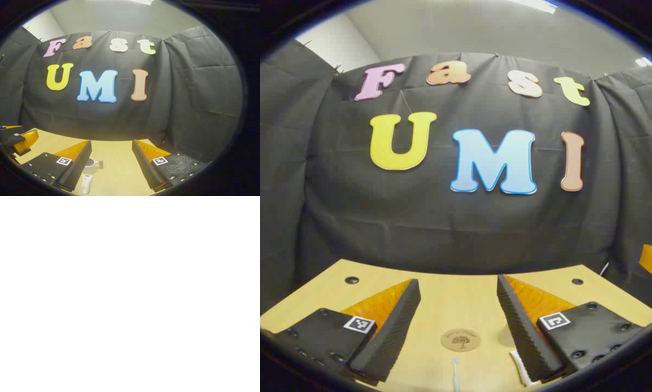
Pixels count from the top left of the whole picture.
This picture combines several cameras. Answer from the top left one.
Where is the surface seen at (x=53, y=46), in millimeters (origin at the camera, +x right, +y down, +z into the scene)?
(-873, -748, 560)

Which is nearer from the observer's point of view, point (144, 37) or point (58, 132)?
point (58, 132)

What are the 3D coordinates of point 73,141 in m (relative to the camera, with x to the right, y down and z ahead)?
(-0.403, 0.373, 0.470)

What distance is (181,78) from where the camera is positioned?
71.3 centimetres

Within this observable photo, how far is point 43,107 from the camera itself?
20.51 inches

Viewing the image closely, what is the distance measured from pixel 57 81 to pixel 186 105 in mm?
1184

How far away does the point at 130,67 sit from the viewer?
79.0cm

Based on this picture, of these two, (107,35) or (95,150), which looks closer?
(95,150)

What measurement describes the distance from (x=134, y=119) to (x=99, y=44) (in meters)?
0.932

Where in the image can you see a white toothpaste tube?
[86, 184]

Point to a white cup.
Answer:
(89, 166)

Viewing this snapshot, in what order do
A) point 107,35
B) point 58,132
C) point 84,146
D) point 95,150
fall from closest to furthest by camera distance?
1. point 84,146
2. point 95,150
3. point 58,132
4. point 107,35

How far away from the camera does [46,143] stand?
12.17 inches

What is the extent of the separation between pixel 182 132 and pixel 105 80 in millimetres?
823

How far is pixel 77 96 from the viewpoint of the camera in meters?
0.659

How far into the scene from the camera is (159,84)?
0.831 meters

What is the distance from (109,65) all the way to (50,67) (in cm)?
63.7

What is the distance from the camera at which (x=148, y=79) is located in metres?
0.835

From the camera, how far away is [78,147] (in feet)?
0.291
